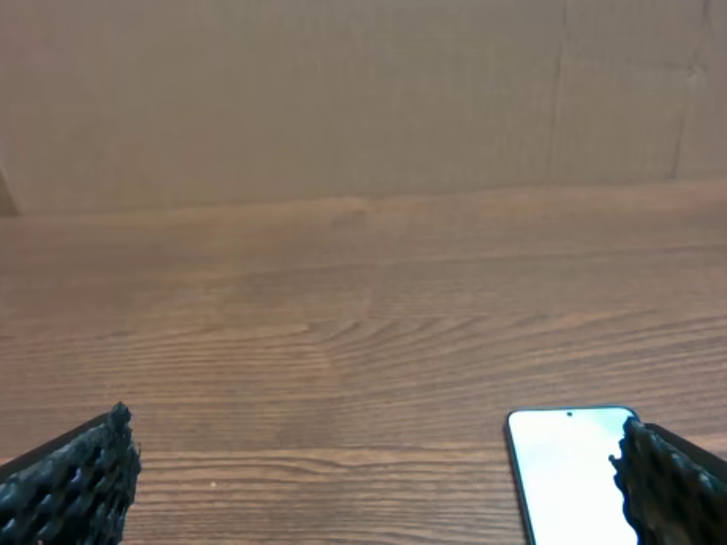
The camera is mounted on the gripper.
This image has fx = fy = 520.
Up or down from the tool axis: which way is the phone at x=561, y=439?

Down.

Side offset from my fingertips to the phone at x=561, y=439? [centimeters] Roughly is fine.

10 cm to the right.

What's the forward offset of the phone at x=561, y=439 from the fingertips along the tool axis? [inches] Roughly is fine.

6 in.

